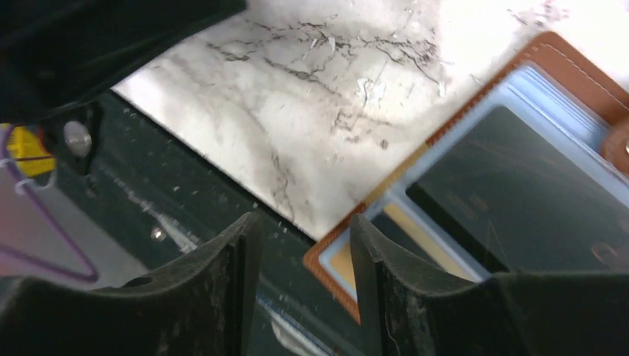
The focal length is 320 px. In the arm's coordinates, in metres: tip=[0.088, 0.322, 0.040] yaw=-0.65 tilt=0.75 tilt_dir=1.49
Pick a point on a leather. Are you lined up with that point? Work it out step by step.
Leather: at (549, 52)
Going straight down, the gripper lands at: (332, 200)
Offset right in the image ≈ 0.087 m
Offset up in the image ≈ 0.070 m
Image right, in the arm's axes = (cos(yaw), sin(yaw)) = (cos(-0.65), sin(-0.65)) = (0.796, -0.605)
Image up, in the arm's axes = (-sin(yaw), cos(yaw)) = (0.605, 0.796)
Move = offset right × image right + offset up × image up = 0.087 × (0.796, -0.605) + 0.070 × (0.605, 0.796) = (0.112, 0.003) m
Goal = tip + move = (0.088, 0.322) + (0.112, 0.003) = (0.200, 0.325) m
Distance to move = √(0.112² + 0.003²) = 0.112 m
Lined up (within 0.02 m)? 0.112 ≥ 0.02, so no
